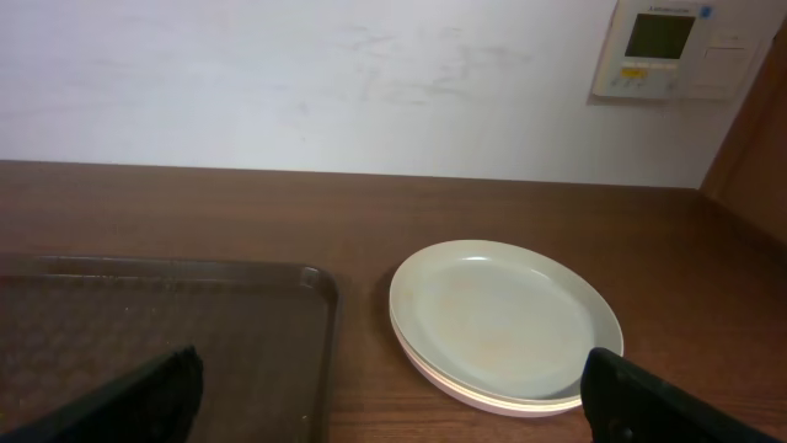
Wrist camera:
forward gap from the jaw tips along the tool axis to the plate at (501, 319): 210 mm
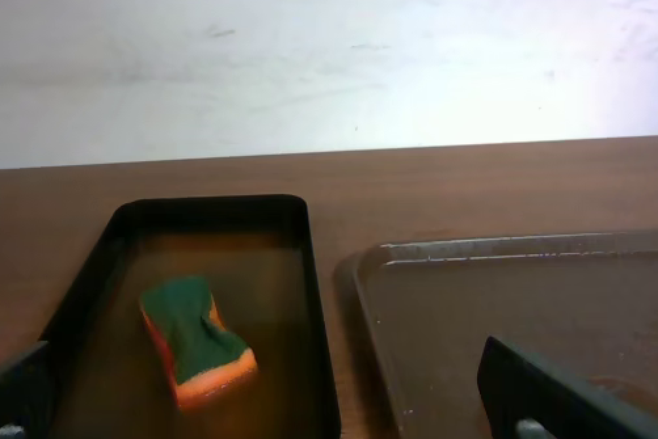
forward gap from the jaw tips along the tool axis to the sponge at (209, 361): 129 mm
